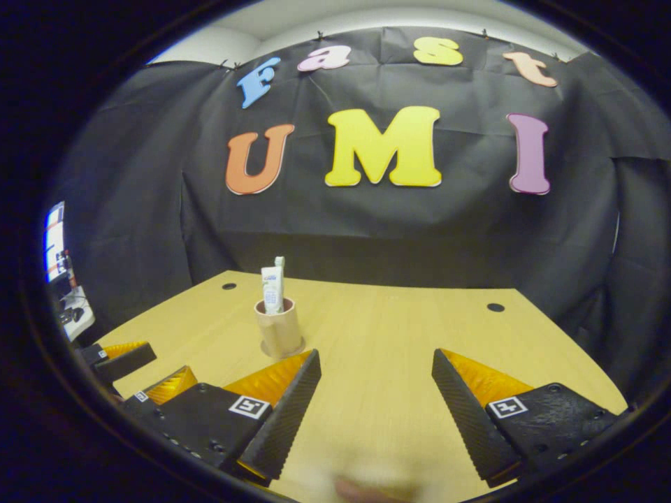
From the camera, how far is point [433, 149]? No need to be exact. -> 51 centimetres
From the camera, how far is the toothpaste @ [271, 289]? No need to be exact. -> 40 centimetres
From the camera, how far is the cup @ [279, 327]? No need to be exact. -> 38 centimetres
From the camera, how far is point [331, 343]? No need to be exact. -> 43 centimetres
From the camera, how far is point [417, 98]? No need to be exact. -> 49 centimetres
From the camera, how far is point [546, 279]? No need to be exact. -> 46 centimetres
